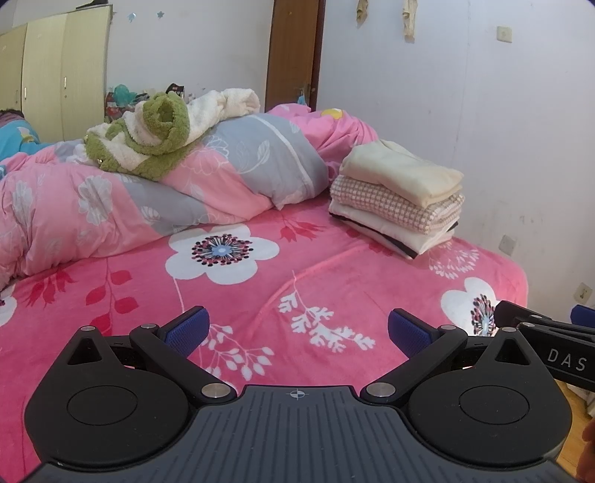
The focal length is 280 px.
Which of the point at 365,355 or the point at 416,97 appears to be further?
the point at 416,97

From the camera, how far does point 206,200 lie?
0.612m

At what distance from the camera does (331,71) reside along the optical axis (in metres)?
1.823

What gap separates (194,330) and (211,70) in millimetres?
2737

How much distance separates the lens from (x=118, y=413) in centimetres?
4.5

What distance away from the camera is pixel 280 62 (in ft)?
7.337

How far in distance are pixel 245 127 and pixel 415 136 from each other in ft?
3.912

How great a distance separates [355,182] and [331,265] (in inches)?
8.39

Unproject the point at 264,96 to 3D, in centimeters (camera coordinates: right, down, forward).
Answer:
(-35.1, -152.0, 256.6)

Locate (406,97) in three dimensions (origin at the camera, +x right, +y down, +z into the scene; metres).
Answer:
(0.641, -0.874, 1.404)

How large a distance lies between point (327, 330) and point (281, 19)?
283.2 centimetres

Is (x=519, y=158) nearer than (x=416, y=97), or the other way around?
(x=519, y=158)

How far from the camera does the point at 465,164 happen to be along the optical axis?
4.087 ft

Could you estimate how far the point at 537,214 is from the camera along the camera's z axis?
0.972 m

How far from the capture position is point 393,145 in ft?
2.274

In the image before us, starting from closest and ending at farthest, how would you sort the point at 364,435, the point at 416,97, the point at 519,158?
the point at 364,435
the point at 519,158
the point at 416,97

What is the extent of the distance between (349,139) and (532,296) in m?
1.236

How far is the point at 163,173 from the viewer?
0.542m

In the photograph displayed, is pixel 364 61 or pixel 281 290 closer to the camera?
pixel 281 290

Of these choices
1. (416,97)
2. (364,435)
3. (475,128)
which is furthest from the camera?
(416,97)

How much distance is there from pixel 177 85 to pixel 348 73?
1.472 meters

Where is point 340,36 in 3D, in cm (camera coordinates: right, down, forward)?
(31.1, -153.8, 161.9)

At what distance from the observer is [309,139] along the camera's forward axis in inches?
30.07
